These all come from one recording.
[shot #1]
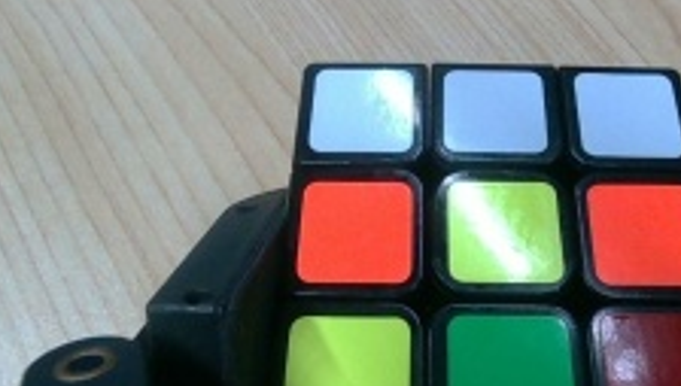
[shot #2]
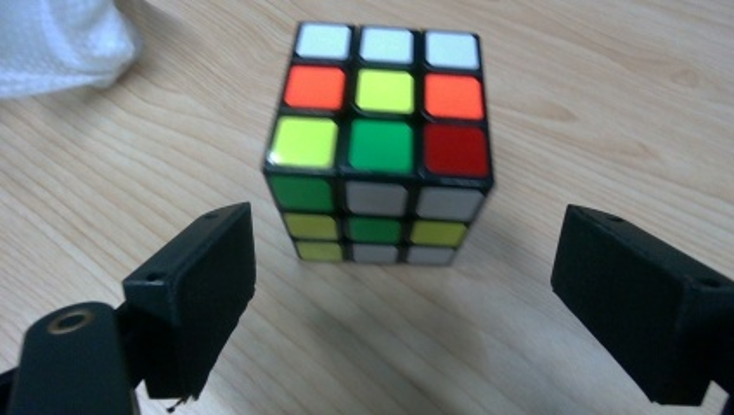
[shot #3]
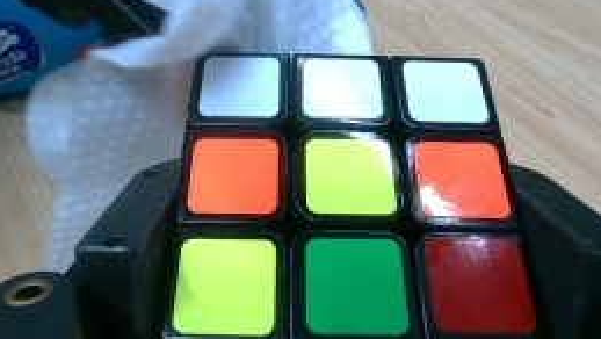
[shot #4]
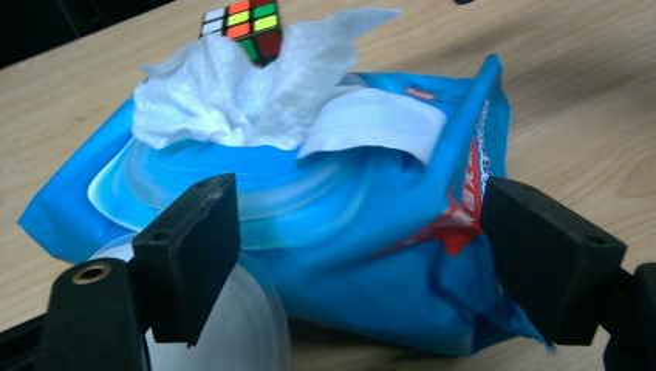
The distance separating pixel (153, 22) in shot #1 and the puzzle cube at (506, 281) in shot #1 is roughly 6 inches.
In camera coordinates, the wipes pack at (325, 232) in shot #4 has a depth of 4 inches.
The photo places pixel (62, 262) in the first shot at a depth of 6 inches.
